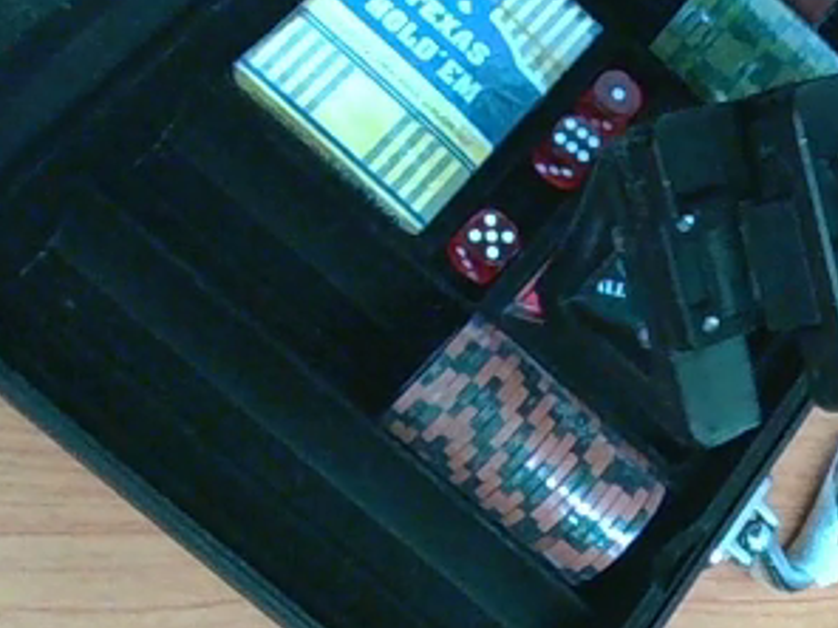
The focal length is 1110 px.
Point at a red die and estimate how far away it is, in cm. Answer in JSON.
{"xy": [488, 244], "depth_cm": 31.3}
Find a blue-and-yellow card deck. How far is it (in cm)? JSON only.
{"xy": [426, 49], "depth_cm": 30.7}
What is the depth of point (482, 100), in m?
0.31
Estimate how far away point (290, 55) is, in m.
0.29
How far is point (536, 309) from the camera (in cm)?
32.4
